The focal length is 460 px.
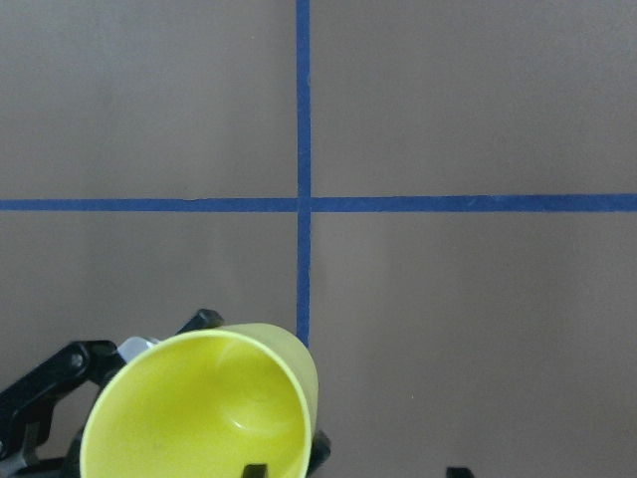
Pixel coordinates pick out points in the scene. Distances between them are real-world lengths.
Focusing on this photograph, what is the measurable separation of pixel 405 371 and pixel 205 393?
0.489 ft

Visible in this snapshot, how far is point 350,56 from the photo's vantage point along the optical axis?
30.9cm

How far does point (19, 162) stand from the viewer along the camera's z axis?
0.405 metres

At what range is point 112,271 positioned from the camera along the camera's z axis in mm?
370

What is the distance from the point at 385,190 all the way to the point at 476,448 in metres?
0.175

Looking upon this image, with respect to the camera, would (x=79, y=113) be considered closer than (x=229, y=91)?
No

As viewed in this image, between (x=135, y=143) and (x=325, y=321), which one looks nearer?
(x=325, y=321)

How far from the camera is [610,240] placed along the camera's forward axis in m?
0.261

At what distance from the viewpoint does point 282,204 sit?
318mm

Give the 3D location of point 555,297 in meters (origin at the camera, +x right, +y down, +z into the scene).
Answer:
(0.141, 0.036, 0.273)

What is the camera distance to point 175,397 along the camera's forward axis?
0.620 ft

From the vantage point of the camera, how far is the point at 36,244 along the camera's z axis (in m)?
0.395

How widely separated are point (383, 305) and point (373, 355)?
0.035 metres

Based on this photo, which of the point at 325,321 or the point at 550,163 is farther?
the point at 325,321

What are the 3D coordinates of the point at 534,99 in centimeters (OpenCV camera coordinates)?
(12.8, -8.2, 27.1)

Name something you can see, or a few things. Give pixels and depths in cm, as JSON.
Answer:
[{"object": "cup", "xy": [199, 408], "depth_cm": 20.0}]

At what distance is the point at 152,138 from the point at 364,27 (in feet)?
0.586

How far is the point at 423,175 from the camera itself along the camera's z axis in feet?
0.966
